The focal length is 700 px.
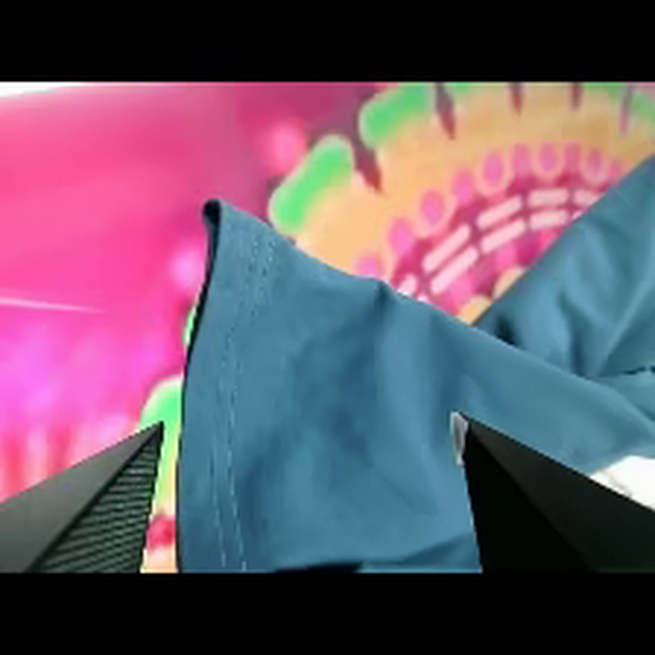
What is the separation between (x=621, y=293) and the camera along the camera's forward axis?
0.429 m

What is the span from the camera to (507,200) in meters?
0.380

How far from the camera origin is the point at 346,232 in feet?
1.028

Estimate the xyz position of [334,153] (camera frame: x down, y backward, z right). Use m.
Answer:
(-0.080, -0.303, 0.013)

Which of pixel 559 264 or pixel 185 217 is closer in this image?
pixel 185 217

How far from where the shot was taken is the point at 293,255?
11.46 inches

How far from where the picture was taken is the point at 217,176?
270mm

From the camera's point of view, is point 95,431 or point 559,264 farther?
point 559,264

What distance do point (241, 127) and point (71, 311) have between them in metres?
0.097

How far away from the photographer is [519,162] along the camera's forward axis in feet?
1.248

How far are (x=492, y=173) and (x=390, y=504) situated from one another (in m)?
0.179

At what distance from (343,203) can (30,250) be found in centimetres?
13.6

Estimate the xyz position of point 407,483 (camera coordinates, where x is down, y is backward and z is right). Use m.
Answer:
(0.069, -0.335, 0.049)

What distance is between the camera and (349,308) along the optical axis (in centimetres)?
30.9

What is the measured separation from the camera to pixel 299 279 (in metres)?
0.294

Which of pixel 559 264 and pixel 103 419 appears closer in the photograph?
pixel 103 419

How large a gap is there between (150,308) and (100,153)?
0.058 meters

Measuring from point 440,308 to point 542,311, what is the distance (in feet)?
0.267

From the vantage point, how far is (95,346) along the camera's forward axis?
0.822 feet

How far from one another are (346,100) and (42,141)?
133 millimetres

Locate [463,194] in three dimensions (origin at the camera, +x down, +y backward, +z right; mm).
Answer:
(-74, -357, 80)
